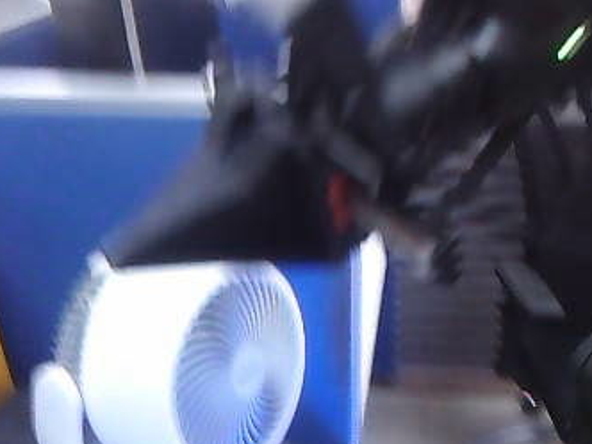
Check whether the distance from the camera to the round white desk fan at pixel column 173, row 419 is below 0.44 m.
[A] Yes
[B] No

B

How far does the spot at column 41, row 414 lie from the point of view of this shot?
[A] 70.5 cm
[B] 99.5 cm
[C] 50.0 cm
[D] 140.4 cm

A

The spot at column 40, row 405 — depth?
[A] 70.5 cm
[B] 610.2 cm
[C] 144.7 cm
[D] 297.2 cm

A

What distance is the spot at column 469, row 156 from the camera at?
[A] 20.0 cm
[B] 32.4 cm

B

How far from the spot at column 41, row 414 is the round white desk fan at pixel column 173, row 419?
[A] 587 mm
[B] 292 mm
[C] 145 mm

C

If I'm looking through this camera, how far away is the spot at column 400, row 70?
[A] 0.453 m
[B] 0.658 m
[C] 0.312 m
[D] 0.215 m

C

